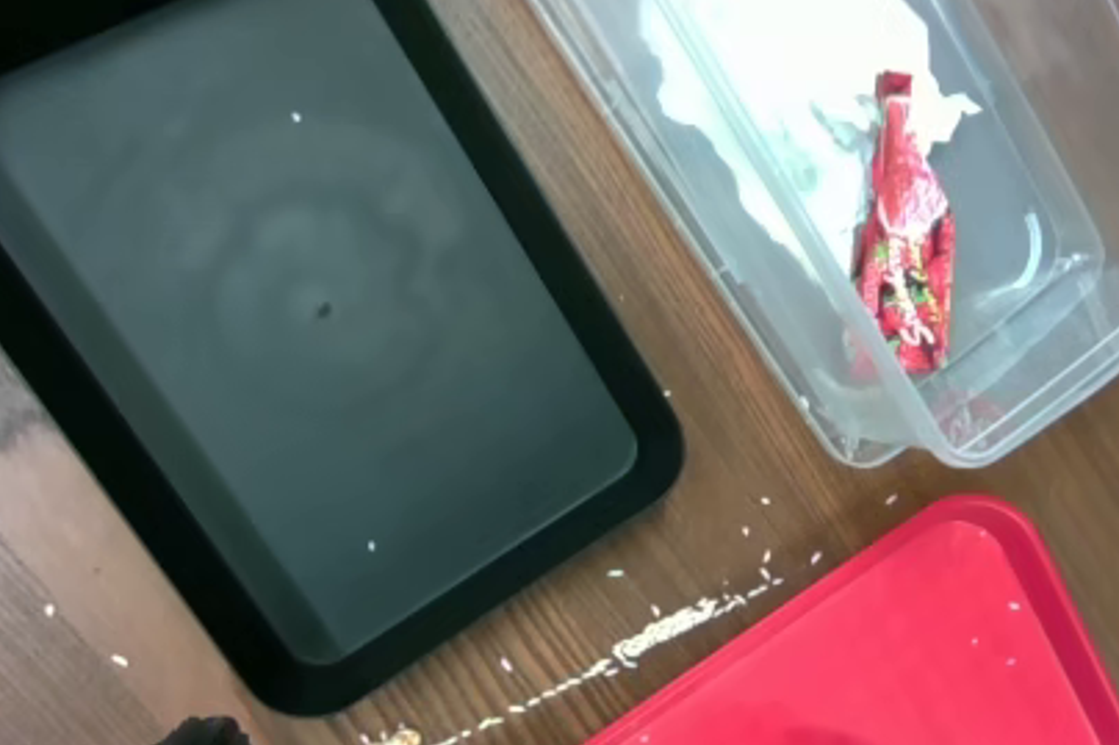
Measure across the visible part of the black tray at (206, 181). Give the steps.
Actual size ≈ 20.2 cm
Edges: (45, 406), (488, 112)
Size in the image = √((488 - 45)² + (406 - 112)²) = 532 px
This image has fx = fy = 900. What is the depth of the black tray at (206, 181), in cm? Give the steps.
Distance from the camera = focal length · actual size / size in the image = 900 · 20.2 / 532 = 34.2 cm
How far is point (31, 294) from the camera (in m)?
0.329
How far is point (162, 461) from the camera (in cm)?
34.3
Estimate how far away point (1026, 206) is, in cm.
45.5
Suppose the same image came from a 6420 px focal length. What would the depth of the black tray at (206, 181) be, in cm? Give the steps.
Distance from the camera = focal length · actual size / size in the image = 6420 · 20.2 / 532 = 243.8 cm
